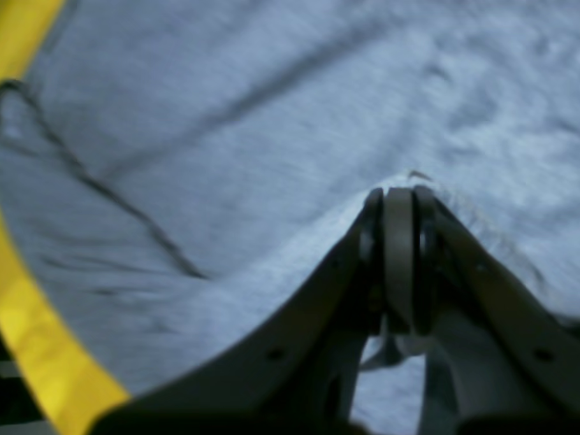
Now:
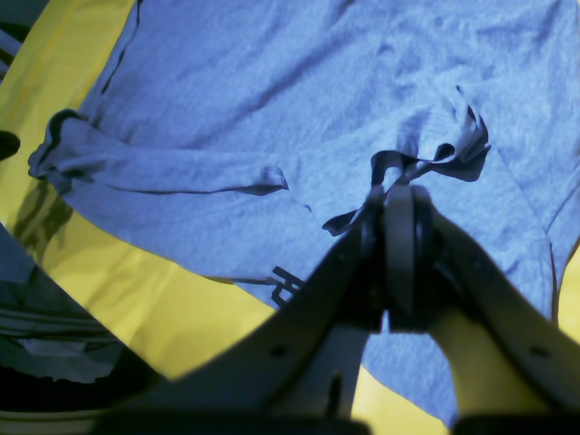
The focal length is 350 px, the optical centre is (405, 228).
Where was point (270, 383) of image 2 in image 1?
on the gripper
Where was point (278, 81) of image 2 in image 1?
[264, 82]
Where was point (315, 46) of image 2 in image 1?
[325, 32]
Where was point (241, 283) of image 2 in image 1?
hidden
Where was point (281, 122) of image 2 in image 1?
[261, 155]
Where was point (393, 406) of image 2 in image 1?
out of view
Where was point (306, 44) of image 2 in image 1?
[312, 25]
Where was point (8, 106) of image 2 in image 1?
out of view
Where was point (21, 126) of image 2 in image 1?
out of view
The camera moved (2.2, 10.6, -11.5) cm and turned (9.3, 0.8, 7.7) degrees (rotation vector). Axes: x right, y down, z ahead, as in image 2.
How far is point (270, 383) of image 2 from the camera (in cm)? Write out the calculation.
In image 1: it moves with the camera, so can't triangulate
Estimated depth ≈ 5.2 cm
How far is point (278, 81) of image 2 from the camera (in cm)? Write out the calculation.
In image 1: (264, 82)
Lens distortion: small
Corrected for the turn = (264, 82) rotated by (-9.3, -0.8, -7.7) degrees = (251, 163)
Shift in y = 163 - 81 = 82 px
Pixels from centre = 163 - 228 = -65 px
Depth = (focal length * move down - pixels from centre * move ahead) / shift = (350 * 10.6 - (-65) * (-11.5)) / 82 = (3710 - 747.5) / 82 = 2962.5 / 82 = 36.1 cm
